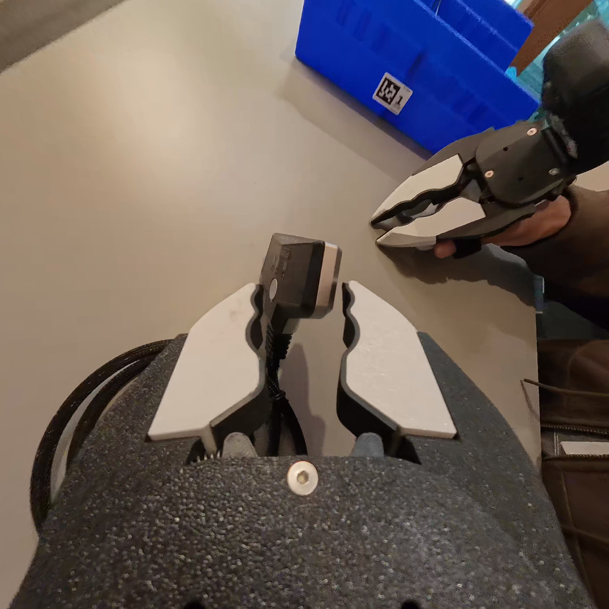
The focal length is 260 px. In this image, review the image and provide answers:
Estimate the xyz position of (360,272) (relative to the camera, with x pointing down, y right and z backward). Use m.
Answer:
(-0.031, 0.055, -0.254)

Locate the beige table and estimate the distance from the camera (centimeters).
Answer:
(148, 165), 21.0 centimeters

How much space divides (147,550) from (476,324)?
12.97 inches

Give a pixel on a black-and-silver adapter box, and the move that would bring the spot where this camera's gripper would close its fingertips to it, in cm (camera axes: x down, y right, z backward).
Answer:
[298,277], offset (-0.5, -0.3, 1.0)

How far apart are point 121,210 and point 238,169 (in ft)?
0.349

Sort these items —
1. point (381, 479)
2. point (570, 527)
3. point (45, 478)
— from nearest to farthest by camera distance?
point (381, 479) → point (45, 478) → point (570, 527)

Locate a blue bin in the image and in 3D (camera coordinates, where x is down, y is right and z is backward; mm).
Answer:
(395, 49), at (-277, 99, -278)

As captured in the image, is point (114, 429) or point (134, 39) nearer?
point (114, 429)

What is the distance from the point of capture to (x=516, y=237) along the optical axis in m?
0.249

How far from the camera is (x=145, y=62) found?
0.240m

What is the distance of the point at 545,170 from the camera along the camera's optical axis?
0.202m

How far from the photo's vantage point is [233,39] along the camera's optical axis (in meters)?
0.291

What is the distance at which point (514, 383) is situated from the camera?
0.912 feet

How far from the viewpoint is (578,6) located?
39.62 inches

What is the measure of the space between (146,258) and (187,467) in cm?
17.8

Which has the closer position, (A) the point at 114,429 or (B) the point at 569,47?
(A) the point at 114,429

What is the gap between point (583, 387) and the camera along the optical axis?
26.2 cm

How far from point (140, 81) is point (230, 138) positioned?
8.9 cm

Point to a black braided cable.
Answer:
(275, 369)

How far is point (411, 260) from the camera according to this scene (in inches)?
11.14

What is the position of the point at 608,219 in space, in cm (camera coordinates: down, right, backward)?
(-8.0, 28.7, -24.1)
